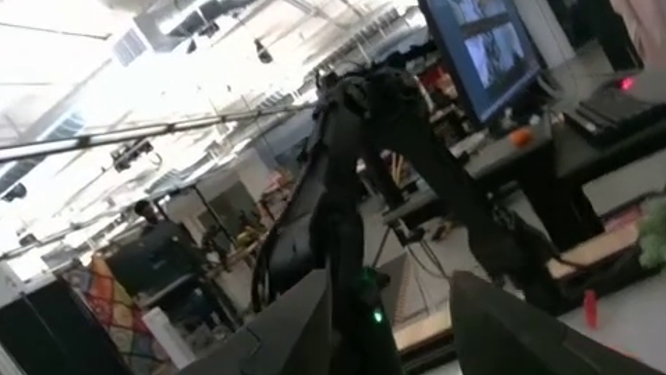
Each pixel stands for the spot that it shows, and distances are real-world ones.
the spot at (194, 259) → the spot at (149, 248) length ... 39.0 centimeters
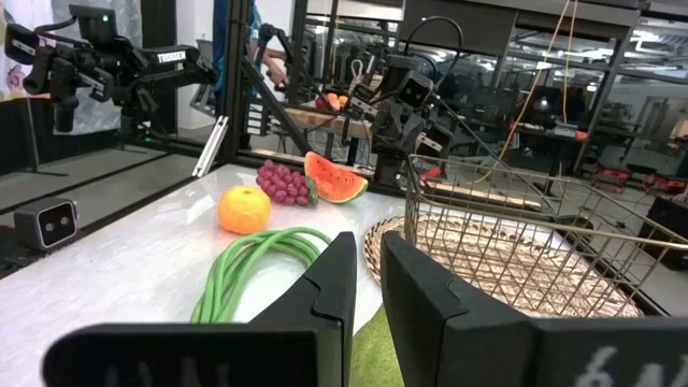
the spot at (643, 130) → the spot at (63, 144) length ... 600.6 centimeters
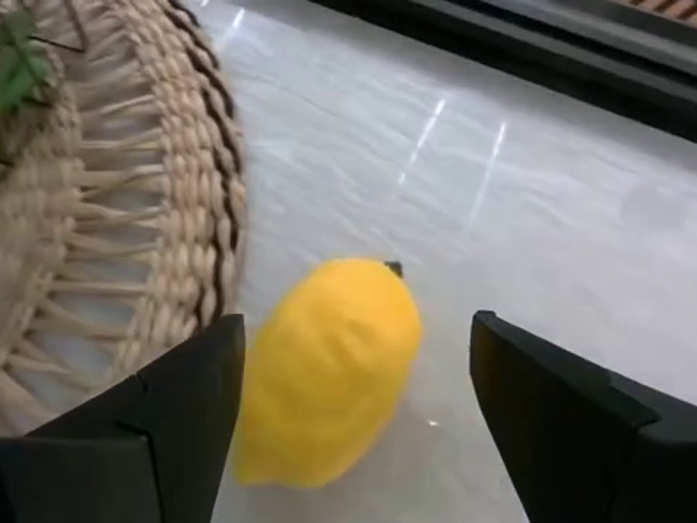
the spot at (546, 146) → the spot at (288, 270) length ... 11.0 centimeters
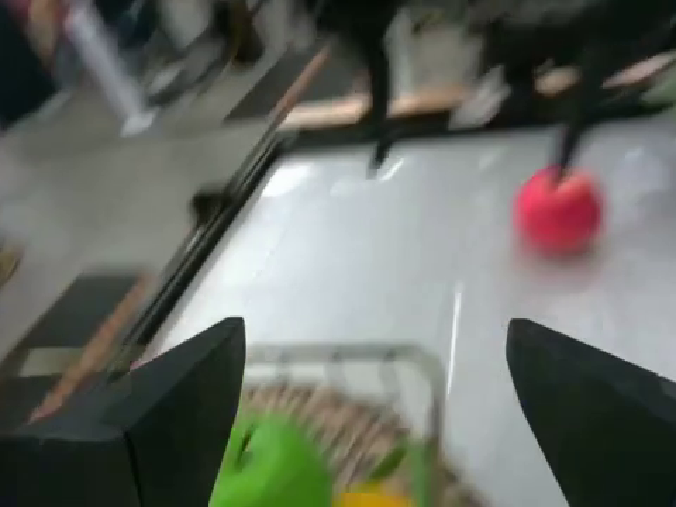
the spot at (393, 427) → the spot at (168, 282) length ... 31.4 centimeters
